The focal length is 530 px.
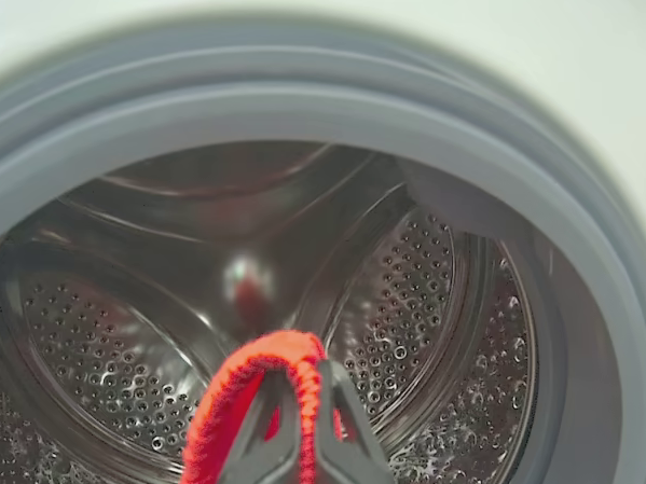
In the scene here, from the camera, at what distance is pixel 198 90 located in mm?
158

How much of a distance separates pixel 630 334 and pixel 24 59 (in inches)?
8.41

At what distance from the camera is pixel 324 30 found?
15.6 centimetres

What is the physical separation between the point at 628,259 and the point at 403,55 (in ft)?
0.34

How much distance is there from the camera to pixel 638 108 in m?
0.18

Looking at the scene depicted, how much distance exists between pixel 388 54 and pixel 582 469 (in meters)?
0.18

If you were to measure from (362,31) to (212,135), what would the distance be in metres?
0.05

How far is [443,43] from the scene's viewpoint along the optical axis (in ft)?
0.53

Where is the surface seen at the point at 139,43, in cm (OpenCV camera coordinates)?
(-5.0, -5.4, 15.3)

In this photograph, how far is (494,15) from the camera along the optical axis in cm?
16.4

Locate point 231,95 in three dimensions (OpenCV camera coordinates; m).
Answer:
(-0.026, -0.041, 0.158)

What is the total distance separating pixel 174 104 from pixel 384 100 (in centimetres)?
6.0

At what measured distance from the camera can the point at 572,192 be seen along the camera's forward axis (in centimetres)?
17.4

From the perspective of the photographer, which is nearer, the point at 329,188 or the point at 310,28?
the point at 310,28

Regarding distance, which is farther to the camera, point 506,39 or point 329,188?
point 329,188

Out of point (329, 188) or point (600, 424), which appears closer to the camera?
point (600, 424)

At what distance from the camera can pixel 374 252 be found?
518 mm

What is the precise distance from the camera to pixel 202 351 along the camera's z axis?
53.1 cm

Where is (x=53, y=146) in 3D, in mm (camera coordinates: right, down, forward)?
(-77, -27, 156)

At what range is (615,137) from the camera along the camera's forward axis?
0.578 feet

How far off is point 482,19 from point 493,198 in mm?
56
